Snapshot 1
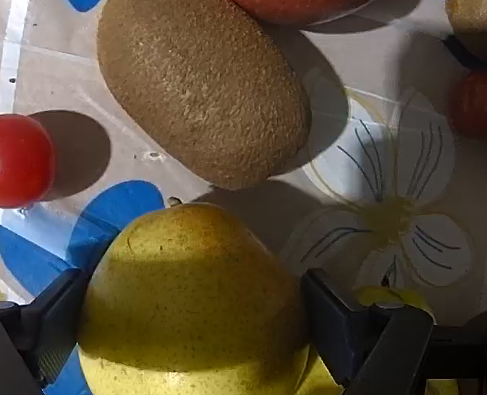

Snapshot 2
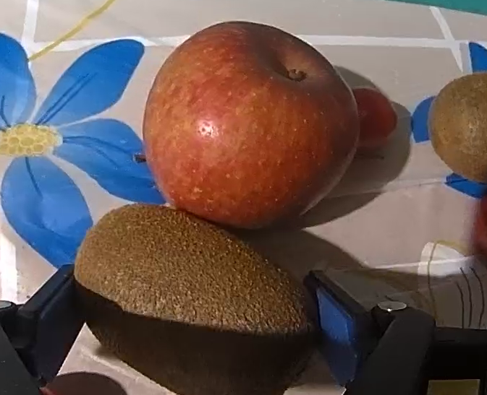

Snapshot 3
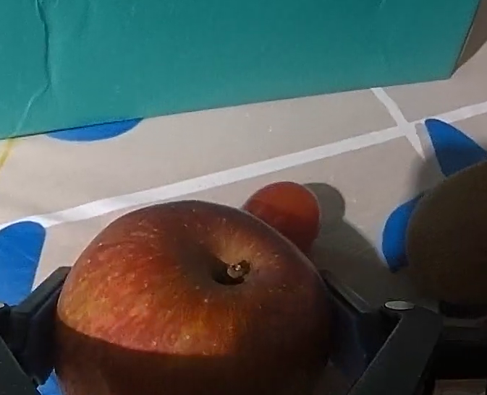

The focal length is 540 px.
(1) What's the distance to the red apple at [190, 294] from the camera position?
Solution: Estimated at 10.1 cm.
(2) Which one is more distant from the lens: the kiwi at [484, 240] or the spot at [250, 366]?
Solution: My answer is the kiwi at [484, 240].
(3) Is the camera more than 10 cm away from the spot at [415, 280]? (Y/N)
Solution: Y.
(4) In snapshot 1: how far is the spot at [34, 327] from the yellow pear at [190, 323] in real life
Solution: Estimated: 3.2 cm.
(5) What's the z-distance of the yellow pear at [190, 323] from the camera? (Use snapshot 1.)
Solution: 11.1 cm or so.
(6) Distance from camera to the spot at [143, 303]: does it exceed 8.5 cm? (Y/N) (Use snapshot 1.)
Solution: Y.
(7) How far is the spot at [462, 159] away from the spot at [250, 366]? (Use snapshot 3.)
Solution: Best guess: 15.4 cm.
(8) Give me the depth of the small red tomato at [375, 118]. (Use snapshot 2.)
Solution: Depth: 19.4 cm.
